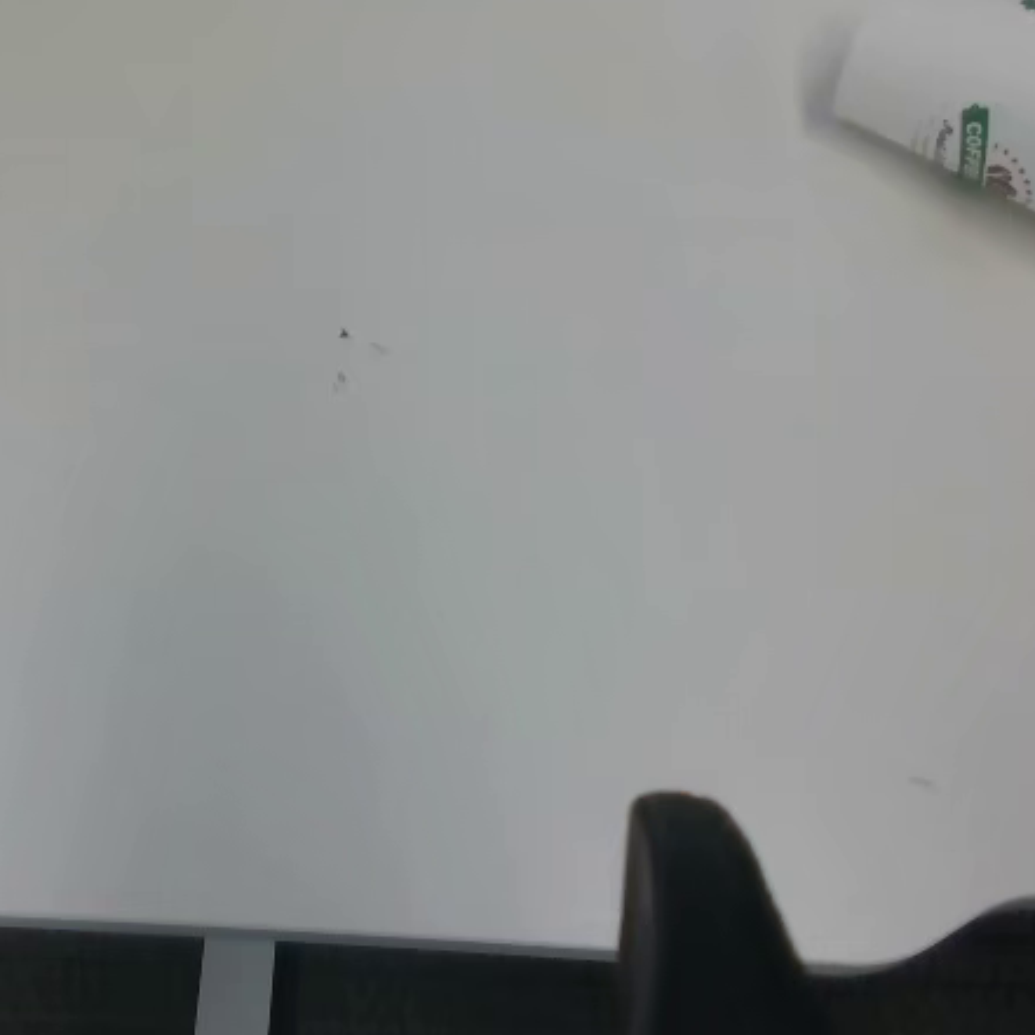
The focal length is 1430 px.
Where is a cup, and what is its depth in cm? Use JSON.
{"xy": [977, 109], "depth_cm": 56.2}
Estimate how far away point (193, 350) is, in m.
0.57
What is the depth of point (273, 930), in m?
0.47
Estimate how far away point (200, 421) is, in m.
0.56
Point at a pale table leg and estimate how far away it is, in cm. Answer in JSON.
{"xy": [231, 1033], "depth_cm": 126.9}
